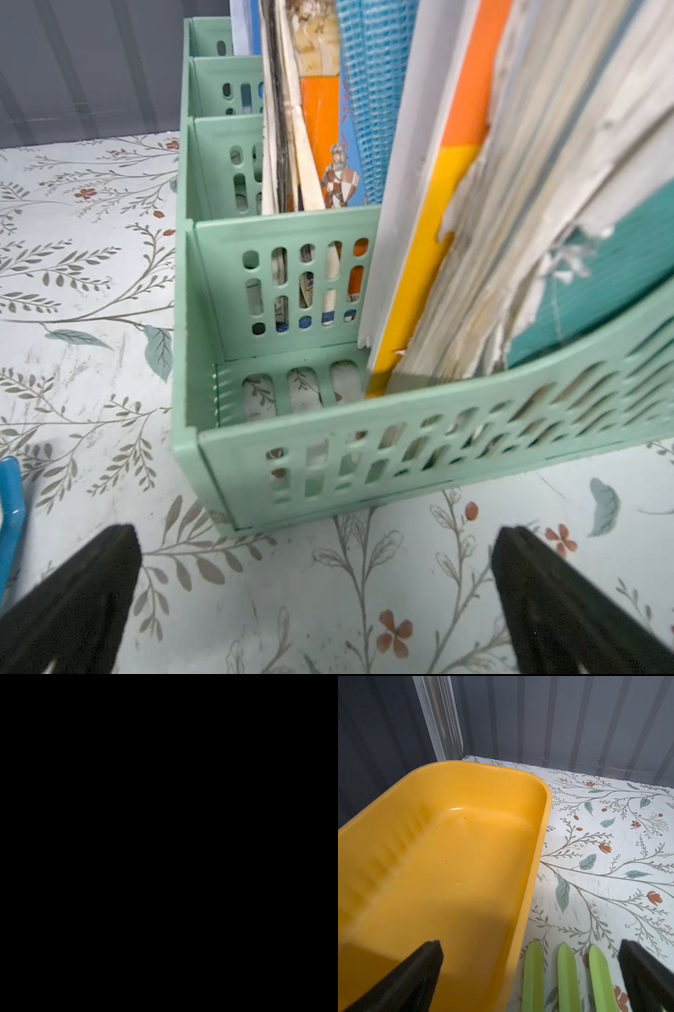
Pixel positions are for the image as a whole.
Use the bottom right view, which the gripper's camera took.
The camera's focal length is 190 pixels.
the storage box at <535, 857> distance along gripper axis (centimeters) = 6
